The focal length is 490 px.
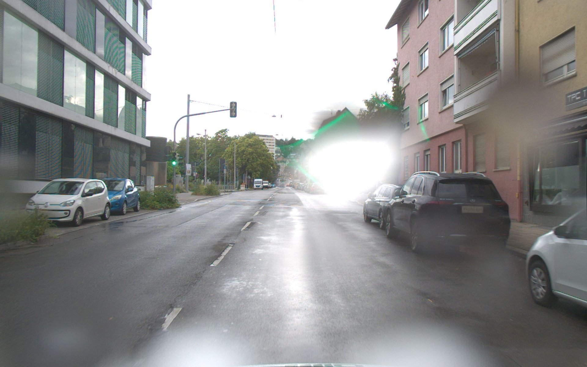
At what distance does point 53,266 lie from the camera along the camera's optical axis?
8.61 m

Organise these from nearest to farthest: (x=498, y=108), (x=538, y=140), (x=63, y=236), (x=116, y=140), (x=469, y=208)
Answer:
(x=469, y=208)
(x=63, y=236)
(x=538, y=140)
(x=498, y=108)
(x=116, y=140)

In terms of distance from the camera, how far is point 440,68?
25784mm

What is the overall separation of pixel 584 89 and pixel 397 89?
22101 mm

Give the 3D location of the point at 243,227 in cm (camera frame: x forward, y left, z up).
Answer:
(1533, 171, -140)

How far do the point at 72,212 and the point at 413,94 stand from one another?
22.0 meters

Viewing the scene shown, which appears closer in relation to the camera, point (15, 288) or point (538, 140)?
point (15, 288)

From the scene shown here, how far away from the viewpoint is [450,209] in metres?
10.3

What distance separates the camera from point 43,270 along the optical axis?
8204 millimetres

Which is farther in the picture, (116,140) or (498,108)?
(116,140)

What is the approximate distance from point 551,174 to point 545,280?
9.56 meters

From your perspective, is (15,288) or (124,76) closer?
(15,288)

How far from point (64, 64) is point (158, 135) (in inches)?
964

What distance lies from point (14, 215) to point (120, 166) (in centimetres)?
2286

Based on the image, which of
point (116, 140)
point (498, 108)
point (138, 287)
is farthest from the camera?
point (116, 140)

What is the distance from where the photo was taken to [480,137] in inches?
813

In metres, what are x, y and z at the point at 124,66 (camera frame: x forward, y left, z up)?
(34.59, 12.19, 7.59)

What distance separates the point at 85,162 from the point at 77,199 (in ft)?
44.1

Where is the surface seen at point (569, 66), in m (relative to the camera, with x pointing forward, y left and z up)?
(14.18, -7.79, 3.12)

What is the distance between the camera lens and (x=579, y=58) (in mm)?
13463

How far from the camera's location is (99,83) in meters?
29.9

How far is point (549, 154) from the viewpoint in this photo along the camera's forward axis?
16753mm

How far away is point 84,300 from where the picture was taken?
626 cm
